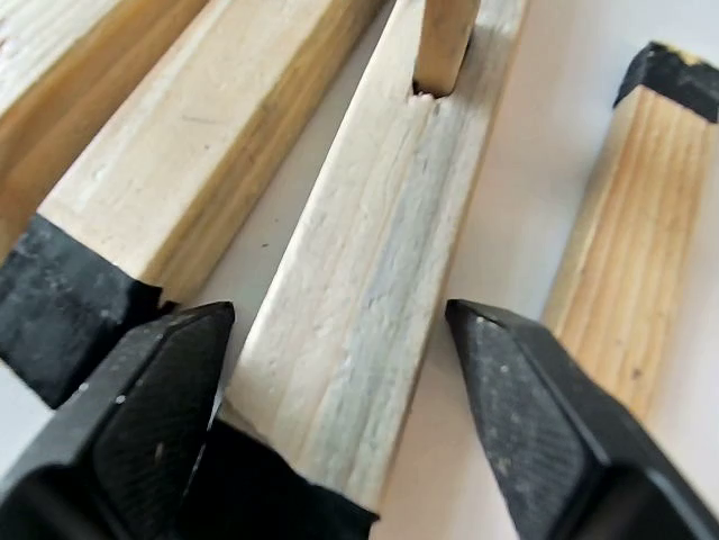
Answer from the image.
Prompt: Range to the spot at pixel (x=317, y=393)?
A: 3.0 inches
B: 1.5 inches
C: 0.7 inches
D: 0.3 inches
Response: A: 3.0 inches

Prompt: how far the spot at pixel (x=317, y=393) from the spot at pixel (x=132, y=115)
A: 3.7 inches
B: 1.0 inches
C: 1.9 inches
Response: A: 3.7 inches

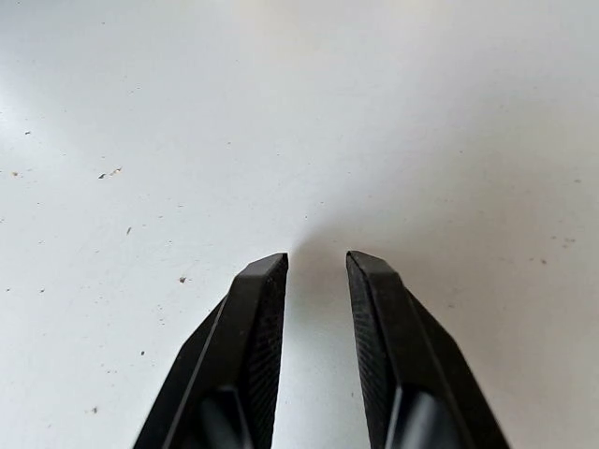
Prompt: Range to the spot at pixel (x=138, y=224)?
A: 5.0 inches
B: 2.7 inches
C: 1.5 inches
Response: A: 5.0 inches

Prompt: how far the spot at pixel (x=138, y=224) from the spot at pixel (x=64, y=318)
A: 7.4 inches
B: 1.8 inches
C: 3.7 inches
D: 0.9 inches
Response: B: 1.8 inches

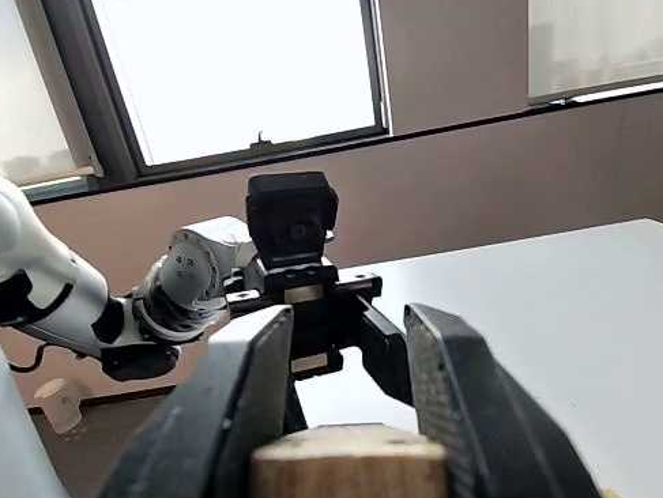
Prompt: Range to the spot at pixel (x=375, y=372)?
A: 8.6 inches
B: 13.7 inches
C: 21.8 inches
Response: A: 8.6 inches

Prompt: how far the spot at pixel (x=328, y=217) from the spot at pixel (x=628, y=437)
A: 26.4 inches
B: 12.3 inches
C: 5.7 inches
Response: B: 12.3 inches

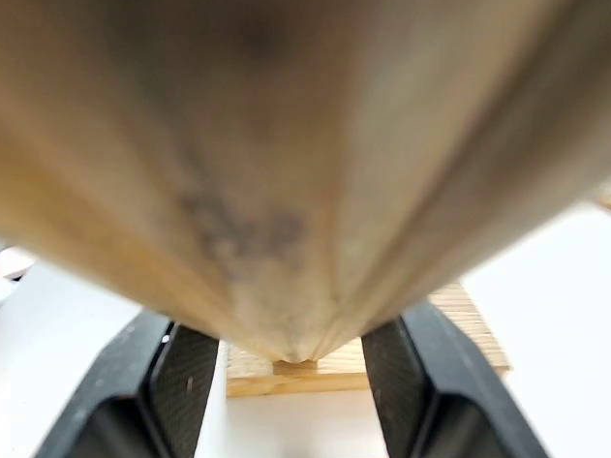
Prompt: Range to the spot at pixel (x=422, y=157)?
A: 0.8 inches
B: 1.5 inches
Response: B: 1.5 inches

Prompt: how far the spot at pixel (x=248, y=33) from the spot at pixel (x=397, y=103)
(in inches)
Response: 0.7 inches

